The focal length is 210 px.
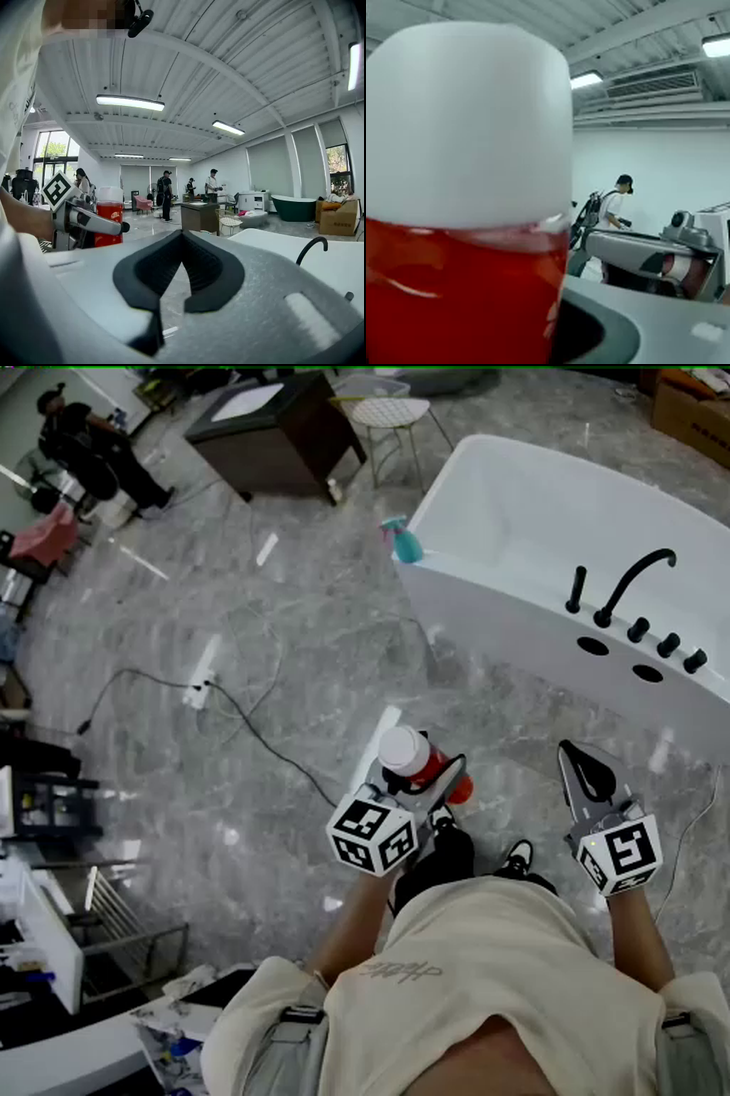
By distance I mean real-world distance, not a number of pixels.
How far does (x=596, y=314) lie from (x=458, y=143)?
0.280 ft

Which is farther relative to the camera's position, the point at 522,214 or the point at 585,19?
the point at 585,19

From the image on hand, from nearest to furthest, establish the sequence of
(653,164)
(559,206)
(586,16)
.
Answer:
(559,206)
(586,16)
(653,164)

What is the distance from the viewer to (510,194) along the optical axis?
0.07m

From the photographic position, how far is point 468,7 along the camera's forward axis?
1935 millimetres

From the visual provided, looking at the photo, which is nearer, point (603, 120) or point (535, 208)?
point (535, 208)

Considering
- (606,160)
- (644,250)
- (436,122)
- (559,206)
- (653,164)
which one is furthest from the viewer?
(606,160)

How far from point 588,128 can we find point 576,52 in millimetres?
2062

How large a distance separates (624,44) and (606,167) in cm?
200.9

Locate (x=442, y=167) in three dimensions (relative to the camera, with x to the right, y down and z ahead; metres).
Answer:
(-0.029, -0.004, 0.055)

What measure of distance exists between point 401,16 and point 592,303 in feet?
11.74

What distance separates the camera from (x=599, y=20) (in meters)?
1.95

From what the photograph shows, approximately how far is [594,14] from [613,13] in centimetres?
18.0

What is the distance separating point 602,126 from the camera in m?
4.05

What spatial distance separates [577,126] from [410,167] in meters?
4.66

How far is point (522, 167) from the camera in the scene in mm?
67

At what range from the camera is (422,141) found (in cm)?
5.3

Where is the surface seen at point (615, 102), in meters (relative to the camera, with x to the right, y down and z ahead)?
(1.043, -1.153, 3.306)

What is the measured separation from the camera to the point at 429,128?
5.4 centimetres

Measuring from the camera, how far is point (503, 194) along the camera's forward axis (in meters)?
0.07

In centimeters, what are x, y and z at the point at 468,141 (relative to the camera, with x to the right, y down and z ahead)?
(-2.2, -1.2, 5.8)

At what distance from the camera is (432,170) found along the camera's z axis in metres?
0.05

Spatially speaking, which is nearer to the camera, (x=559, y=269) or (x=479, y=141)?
(x=479, y=141)
